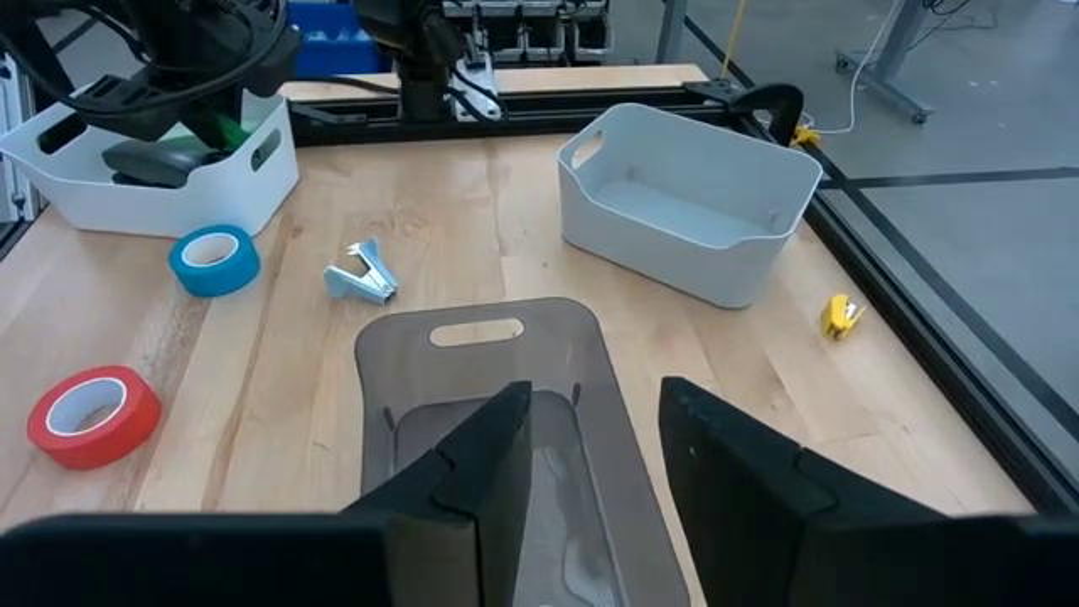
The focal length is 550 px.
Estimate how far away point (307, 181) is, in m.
0.558
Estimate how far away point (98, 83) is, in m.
0.396
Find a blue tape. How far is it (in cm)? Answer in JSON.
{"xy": [214, 263], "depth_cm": 42.5}
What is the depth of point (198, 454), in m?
0.340
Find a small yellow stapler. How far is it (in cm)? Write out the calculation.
Position in the image: (840, 314)
Edge pixels: (824, 334), (849, 302)
Size in pixels = sqrt((849 - 824)^2 + (334 - 302)^2) = 41 px
True size ≈ 3.2 cm
Depth = focal length * true size / size in pixels = 550 * 3.2 / 41 = 42.9 cm
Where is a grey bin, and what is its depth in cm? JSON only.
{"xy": [687, 194], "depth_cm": 54.0}
